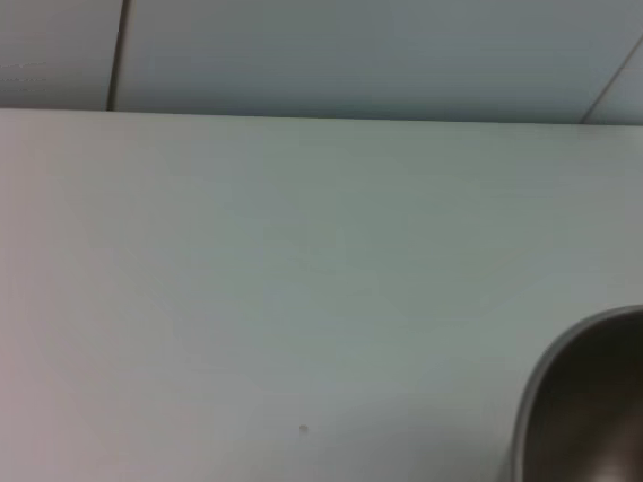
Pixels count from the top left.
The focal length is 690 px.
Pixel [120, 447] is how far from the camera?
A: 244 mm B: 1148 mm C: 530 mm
A
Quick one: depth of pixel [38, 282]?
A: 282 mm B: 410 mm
A
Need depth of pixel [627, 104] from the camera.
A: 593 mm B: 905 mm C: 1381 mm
A
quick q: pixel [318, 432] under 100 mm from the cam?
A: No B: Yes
A
